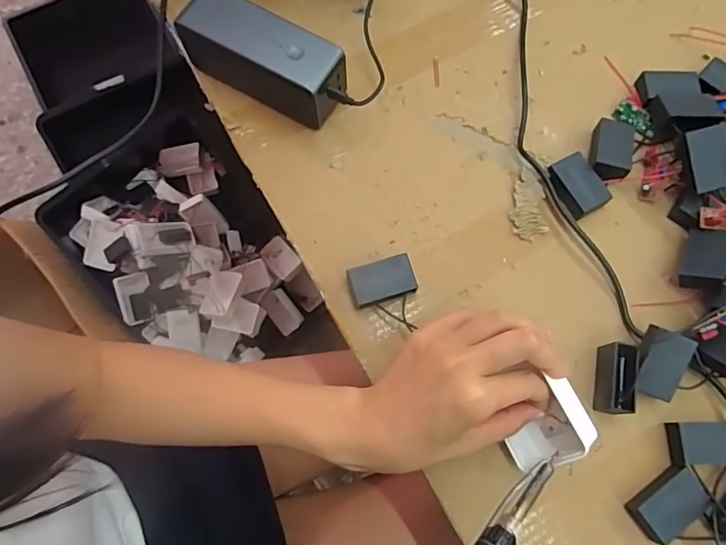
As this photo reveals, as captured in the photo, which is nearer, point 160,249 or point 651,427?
point 651,427

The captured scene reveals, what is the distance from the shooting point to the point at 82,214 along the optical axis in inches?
37.26

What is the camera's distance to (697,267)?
14.38 inches

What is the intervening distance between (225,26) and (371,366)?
282 millimetres

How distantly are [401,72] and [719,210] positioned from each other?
279 millimetres

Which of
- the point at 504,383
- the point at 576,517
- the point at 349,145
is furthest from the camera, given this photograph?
the point at 349,145

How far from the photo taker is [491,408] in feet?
0.936

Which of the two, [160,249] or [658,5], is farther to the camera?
[160,249]

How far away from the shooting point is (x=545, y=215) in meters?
0.402

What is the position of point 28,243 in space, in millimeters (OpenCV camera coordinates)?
(-605, -52, 941)

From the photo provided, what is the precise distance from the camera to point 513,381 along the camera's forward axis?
0.300 meters

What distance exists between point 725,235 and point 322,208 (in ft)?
1.029

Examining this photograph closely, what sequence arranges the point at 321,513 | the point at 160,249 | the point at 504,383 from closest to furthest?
1. the point at 504,383
2. the point at 321,513
3. the point at 160,249

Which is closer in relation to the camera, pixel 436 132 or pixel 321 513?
pixel 436 132

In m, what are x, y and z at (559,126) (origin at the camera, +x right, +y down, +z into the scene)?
(0.170, -0.125, 0.428)

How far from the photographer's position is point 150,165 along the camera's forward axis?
3.294 feet

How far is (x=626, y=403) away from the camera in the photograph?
0.337 m

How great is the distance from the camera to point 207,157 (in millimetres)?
1042

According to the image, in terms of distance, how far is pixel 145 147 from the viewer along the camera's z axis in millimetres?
984

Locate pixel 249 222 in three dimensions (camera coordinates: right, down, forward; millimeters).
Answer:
(-234, -102, 1058)

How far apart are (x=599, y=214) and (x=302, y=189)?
24.4 cm

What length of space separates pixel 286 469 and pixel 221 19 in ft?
1.471

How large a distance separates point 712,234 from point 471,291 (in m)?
0.191
